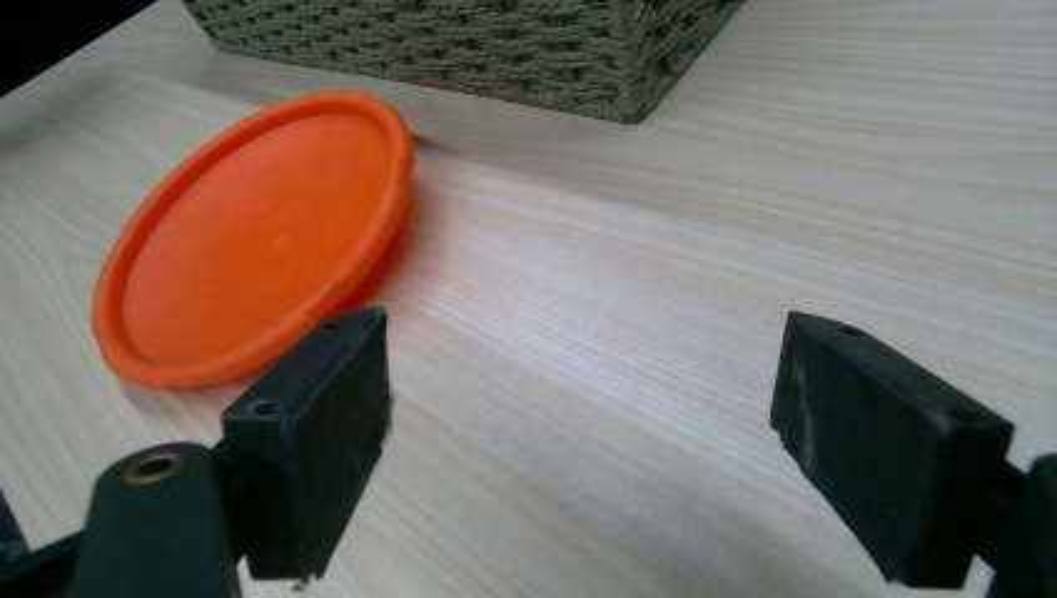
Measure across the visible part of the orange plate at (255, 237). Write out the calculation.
Real size ≈ 14.7 cm
Edge pixels: (106, 363), (400, 120)
Size in pixels = sqrt((400 - 106)^2 + (363 - 120)^2) = 381 px
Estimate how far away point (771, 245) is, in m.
0.17
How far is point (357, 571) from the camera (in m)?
0.14
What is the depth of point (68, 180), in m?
0.35
